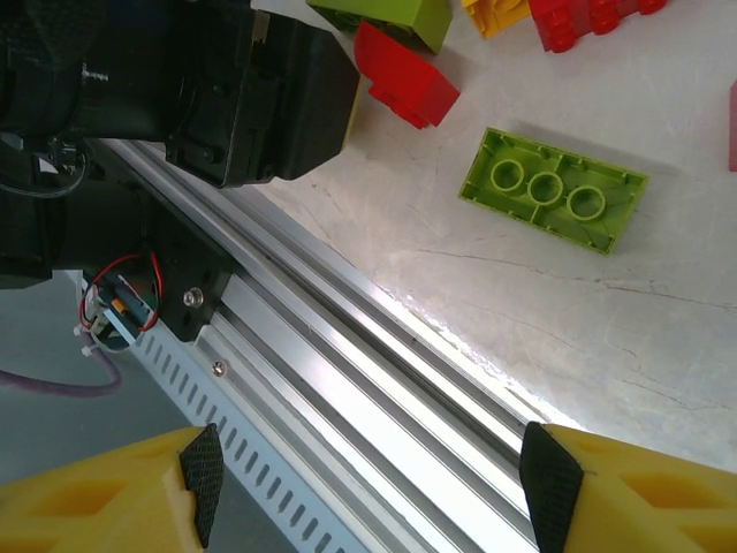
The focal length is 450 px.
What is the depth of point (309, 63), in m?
0.171
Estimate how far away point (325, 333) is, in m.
0.257
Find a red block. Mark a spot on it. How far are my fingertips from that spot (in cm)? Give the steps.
Where the fingertips would meet: pixel (370, 448), depth ~ 9.3 cm
Red block: pixel (405, 83), depth ~ 19.5 cm
Forward = object depth - fingertip depth = 19.5 - 9.3 = 10.2 cm
Right of the fingertips ~ 1.7 cm
Down from the fingertips ~ -11.9 cm
Total distance = sqrt(forward**2 + right**2 + down**2) = sqrt(10.2**2 + 1.7**2 + (-11.9)**2) = 15.8 cm
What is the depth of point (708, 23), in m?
0.167
